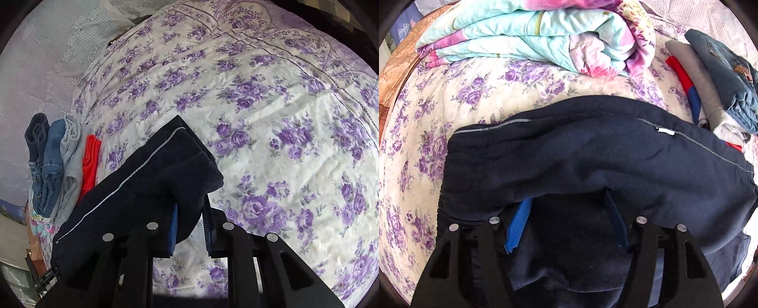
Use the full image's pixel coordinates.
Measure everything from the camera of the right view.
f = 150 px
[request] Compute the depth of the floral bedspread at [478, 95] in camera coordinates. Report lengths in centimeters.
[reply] about 14 cm
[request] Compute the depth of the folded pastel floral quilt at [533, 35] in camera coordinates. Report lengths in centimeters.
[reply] about 13 cm
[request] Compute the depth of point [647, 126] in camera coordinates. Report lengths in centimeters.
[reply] about 12 cm
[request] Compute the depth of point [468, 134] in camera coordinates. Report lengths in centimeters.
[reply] about 11 cm
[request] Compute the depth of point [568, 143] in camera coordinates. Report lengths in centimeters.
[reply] about 10 cm
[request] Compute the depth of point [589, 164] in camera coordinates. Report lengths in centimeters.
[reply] about 11 cm
